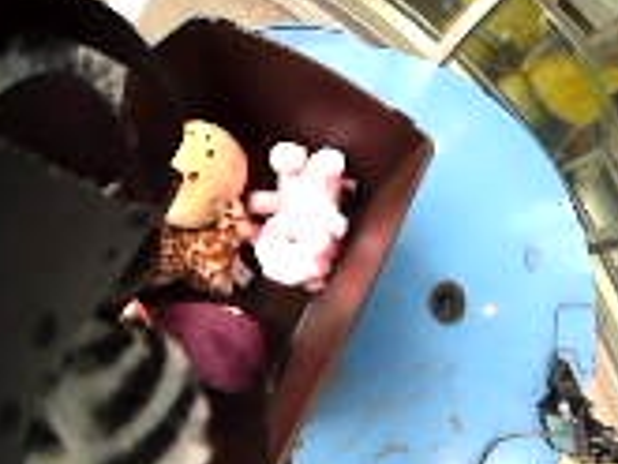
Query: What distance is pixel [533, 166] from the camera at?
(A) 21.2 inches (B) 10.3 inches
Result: A
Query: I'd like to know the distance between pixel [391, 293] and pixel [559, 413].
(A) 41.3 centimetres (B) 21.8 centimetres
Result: A
